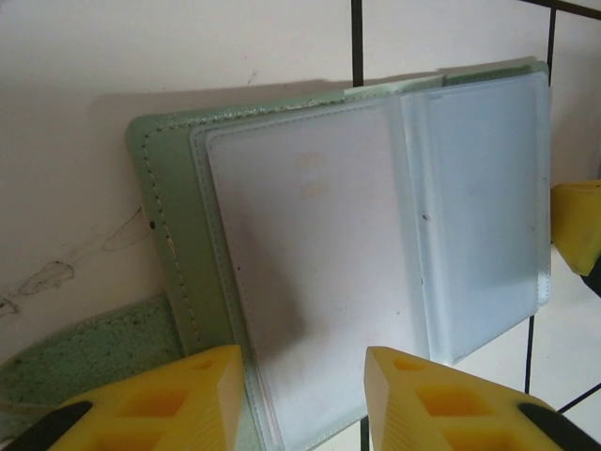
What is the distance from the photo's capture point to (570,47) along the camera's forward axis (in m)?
0.16

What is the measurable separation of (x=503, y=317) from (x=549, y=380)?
6.9cm

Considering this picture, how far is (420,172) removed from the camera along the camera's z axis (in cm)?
12.1

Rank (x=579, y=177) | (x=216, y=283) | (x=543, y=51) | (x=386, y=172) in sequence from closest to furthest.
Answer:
(x=216, y=283) < (x=386, y=172) < (x=543, y=51) < (x=579, y=177)

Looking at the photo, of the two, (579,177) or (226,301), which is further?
(579,177)

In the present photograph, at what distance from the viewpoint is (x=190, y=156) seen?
88 mm

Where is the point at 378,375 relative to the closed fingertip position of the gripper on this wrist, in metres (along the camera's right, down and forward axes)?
(0.016, -0.002, -0.014)

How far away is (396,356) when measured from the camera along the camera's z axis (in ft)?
0.27

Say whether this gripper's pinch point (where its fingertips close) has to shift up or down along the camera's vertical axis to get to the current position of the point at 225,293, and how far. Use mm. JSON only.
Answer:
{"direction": "up", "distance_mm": 17}

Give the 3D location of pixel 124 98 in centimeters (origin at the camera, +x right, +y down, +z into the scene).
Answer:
(-3.8, -2.9, 8.1)

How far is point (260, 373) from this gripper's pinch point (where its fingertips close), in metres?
0.02

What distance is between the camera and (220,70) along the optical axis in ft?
0.30

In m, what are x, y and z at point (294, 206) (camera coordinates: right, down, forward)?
(-0.001, -0.006, 0.101)

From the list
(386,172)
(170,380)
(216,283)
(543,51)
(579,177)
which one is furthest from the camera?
(579,177)

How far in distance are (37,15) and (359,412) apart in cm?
13.5

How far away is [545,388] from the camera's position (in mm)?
190

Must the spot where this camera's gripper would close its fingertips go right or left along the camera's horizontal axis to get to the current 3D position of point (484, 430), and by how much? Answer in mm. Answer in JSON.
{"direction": "right", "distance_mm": 28}

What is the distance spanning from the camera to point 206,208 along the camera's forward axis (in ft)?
0.30

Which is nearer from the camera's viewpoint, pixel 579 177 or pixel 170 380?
pixel 170 380

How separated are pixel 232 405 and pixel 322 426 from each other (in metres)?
0.05

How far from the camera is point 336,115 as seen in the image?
10.5 centimetres

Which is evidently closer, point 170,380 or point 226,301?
point 170,380

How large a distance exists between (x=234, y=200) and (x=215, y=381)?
1.67 inches

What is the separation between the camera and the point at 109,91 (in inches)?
3.14

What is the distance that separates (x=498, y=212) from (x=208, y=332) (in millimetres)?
114

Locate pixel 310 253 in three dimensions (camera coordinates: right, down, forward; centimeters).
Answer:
(0.3, 0.7, 10.5)

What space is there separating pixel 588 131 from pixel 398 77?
0.396 feet
